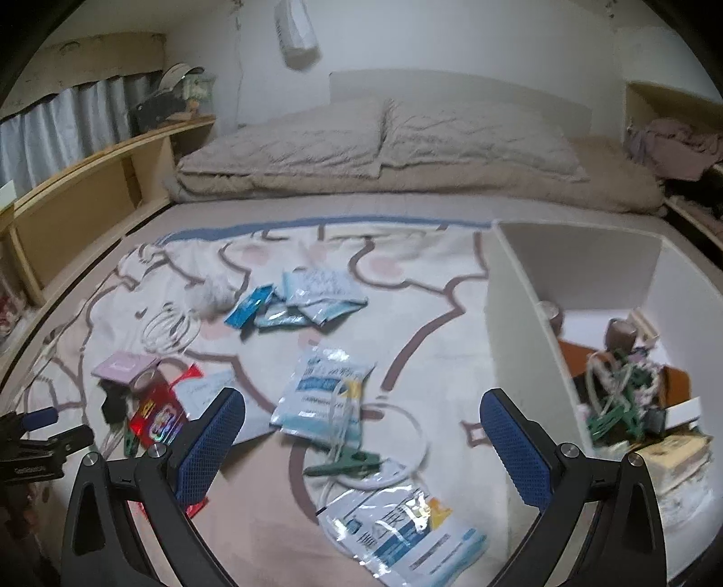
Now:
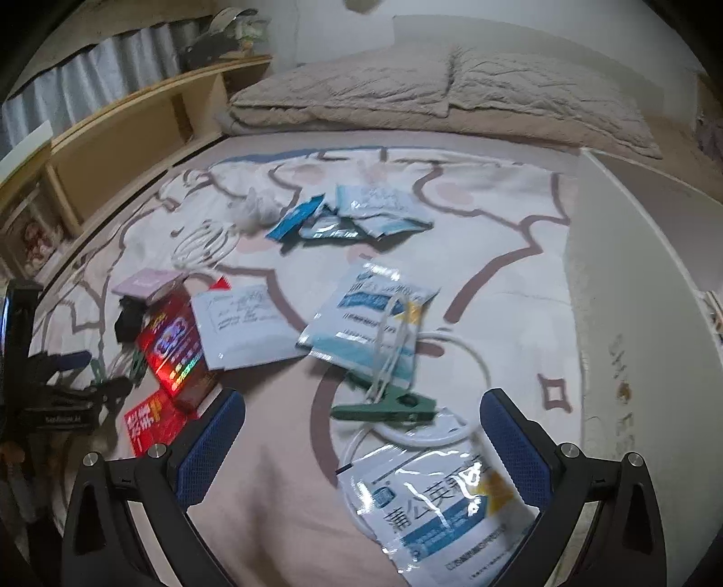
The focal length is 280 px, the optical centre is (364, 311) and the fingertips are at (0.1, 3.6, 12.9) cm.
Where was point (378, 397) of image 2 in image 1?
[337, 457]
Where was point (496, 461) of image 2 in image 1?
[435, 490]
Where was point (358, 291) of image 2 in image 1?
[310, 375]
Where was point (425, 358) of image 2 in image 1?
[369, 422]
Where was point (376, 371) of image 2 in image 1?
[333, 438]
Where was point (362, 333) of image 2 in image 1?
[318, 410]
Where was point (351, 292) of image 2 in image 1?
[305, 376]
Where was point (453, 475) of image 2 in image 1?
[401, 504]
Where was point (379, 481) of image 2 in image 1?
[348, 516]
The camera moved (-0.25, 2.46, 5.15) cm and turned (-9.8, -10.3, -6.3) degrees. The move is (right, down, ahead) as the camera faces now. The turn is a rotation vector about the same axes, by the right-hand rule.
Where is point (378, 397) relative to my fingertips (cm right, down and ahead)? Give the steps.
In image 1: (337, 457)
Lens distortion: too large to triangulate
Depth by eye ≈ 13.6 cm
Right of the camera = (x − centre x) × depth ÷ focal length = (378 − 364) × 13.6 ÷ 280 = 0.7 cm
Down from the camera = (y − centre y) × depth ÷ focal length = (397 − 311) × 13.6 ÷ 280 = 4.2 cm
Offset = (right, down, depth) − fingertips = (0.7, 4.2, 13.6) − (0.1, 3.6, 12.9) = (0.6, 0.6, 0.7) cm
Between the fingers? yes
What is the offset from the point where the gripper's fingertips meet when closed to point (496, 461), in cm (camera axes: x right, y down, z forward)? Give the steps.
In image 1: (435, 490)
Lens distortion: too large to triangulate
Depth by eye ≈ 11.3 cm
Right of the camera ≈ 6.6 cm
Down from the camera ≈ 7.4 cm
Offset = (right, down, depth) − fingertips = (6.6, 7.4, 11.3) − (0.1, 3.6, 12.9) = (6.5, 3.8, -1.6) cm
Between the fingers? no
